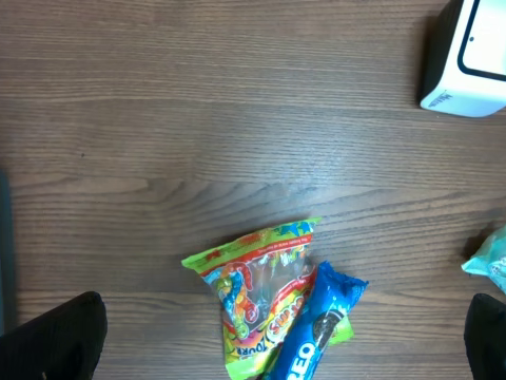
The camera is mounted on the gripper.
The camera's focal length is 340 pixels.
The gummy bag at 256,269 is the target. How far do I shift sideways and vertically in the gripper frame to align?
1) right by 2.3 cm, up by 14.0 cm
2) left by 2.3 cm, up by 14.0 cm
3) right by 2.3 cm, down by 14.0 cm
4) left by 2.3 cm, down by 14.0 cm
4)
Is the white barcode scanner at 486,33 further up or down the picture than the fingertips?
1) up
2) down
1)
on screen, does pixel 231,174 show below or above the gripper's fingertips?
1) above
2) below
1)
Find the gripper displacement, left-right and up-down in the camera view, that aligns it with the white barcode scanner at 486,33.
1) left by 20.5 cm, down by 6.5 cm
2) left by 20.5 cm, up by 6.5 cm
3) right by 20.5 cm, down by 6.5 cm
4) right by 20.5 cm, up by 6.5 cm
4)
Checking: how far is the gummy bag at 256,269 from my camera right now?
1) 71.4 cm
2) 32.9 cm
2)
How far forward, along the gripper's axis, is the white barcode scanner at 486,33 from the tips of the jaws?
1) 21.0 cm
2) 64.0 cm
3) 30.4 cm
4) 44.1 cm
3)
